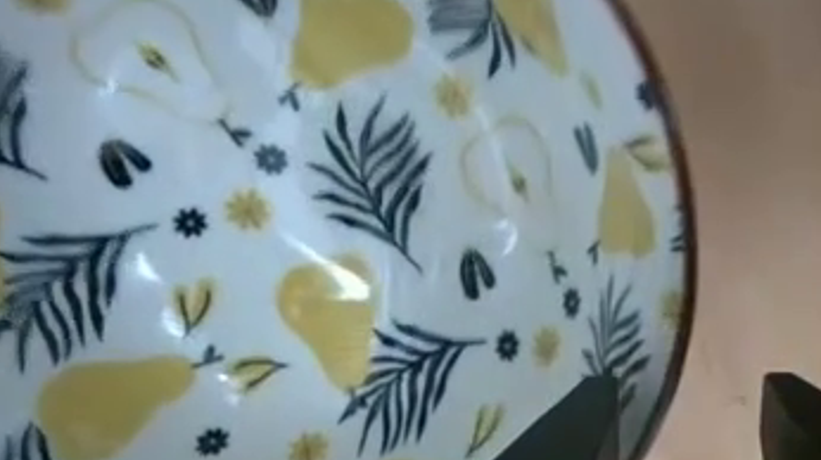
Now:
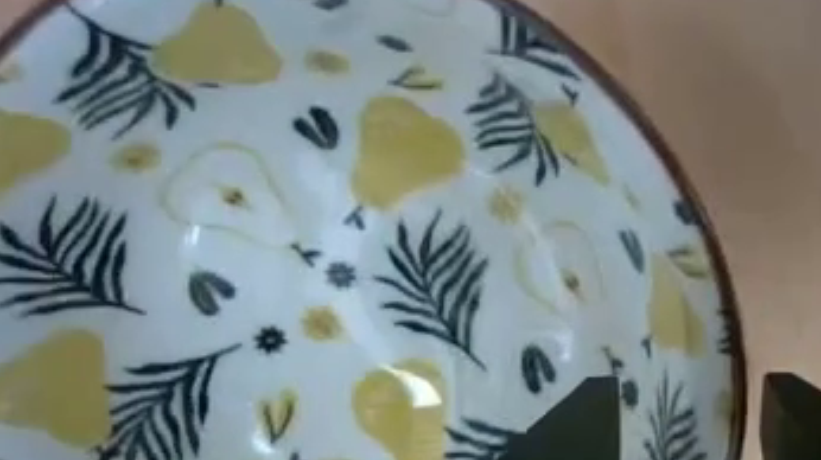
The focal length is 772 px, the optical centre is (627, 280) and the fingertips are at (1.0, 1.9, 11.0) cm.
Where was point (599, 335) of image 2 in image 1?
[544, 241]
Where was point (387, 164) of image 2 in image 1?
[329, 40]
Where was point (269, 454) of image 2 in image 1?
[181, 343]
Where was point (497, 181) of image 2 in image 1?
[447, 67]
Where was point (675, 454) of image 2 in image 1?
[615, 360]
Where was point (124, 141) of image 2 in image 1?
out of view
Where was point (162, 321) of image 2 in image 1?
[67, 188]
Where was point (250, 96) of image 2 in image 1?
out of view
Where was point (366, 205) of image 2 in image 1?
[303, 83]
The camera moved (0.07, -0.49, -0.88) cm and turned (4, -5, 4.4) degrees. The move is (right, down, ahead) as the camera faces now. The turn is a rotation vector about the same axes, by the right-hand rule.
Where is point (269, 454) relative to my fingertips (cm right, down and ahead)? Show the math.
In image 1: (181, 343)
Lens distortion: too large to triangulate
Depth ≈ 14.9 cm
Right of the camera = (x - centre x) × depth / focal length = (269 - 627) × 14.9 / 772 = -6.9 cm
Down from the camera = (y - centre y) × depth / focal length = (454 - 280) × 14.9 / 772 = 3.4 cm
Offset = (right, down, depth) - fingertips = (-6.9, 3.4, 14.9) - (1.0, 1.9, 11.0) = (-7.9, 1.5, 3.9) cm
Would closing now pinch that exact spot? no
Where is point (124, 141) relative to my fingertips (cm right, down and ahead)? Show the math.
In image 1: out of view, so can't triangulate
Depth ≈ 11.6 cm
Right of the camera = (x - centre x) × depth / focal length = (124 - 627) × 11.6 / 772 = -7.6 cm
Down from the camera = (y - centre y) × depth / focal length = (141 - 280) × 11.6 / 772 = -2.1 cm
Offset = (right, down, depth) - fingertips = (-7.6, -2.1, 11.6) - (1.0, 1.9, 11.0) = (-8.6, -4.0, 0.6) cm
Would closing now pinch that exact spot? no
